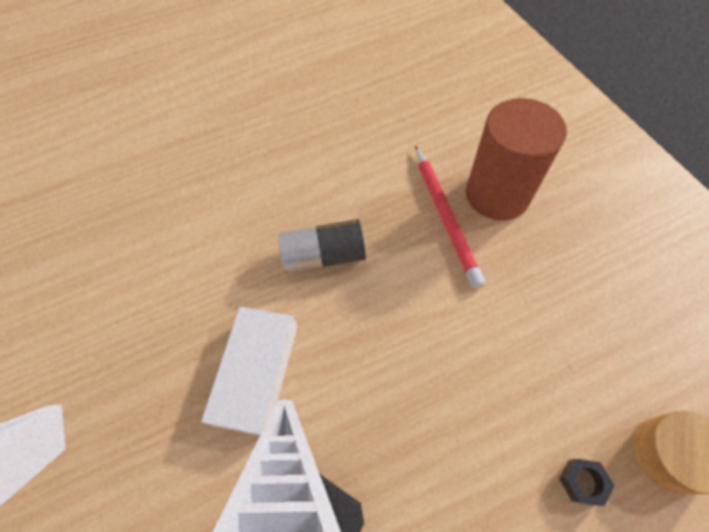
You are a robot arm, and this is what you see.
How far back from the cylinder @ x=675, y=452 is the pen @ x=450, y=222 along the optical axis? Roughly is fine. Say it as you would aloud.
three inches
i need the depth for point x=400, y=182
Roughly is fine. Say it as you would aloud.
twelve inches
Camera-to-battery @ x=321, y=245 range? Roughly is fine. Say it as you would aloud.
ten inches
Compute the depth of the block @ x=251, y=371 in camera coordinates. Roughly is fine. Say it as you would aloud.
nine inches
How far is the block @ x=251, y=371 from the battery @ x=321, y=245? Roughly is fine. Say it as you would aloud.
three inches
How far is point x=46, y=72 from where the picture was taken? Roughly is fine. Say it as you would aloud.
fifteen inches
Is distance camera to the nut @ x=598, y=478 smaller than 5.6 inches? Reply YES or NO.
NO
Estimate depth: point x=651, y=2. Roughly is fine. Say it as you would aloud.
fifty-four inches
